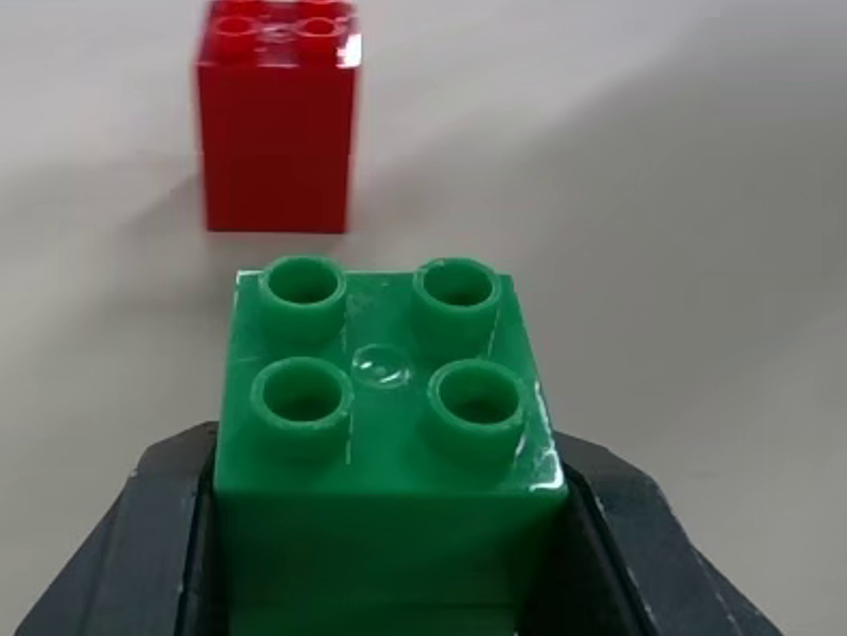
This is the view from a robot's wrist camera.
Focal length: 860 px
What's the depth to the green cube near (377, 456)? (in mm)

About 79 mm.

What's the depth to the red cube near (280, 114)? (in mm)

About 173 mm.

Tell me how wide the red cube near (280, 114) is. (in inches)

Around 1.3 in, I'd say.

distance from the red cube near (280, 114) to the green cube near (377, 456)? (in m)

They're about 0.114 m apart.

